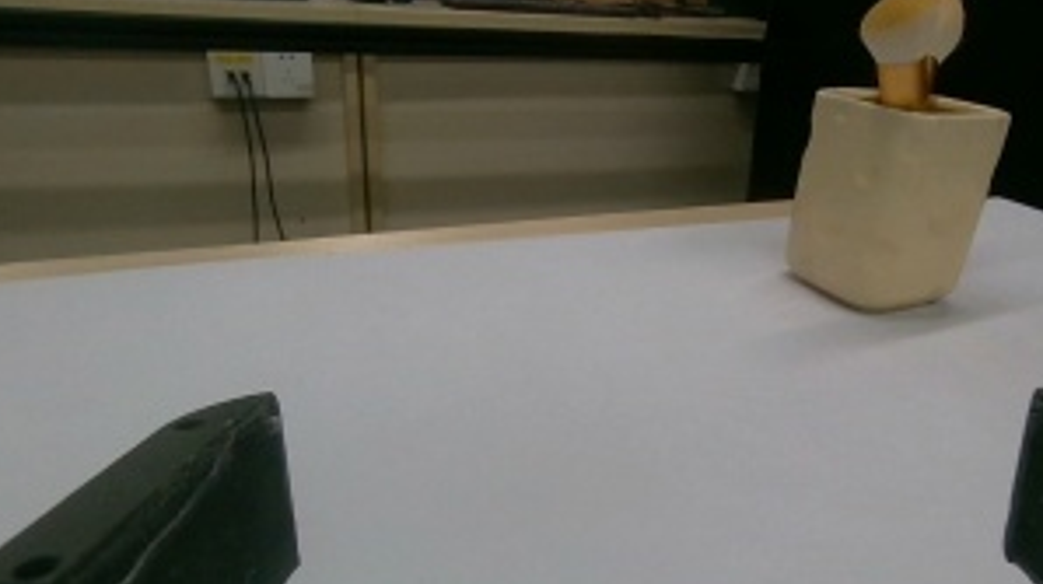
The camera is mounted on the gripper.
I need the width of the cream square ceramic cup.
Answer: 3.8 inches.
If I'm looking through this camera, how far away is the cream square ceramic cup?
Answer: 15.1 inches.
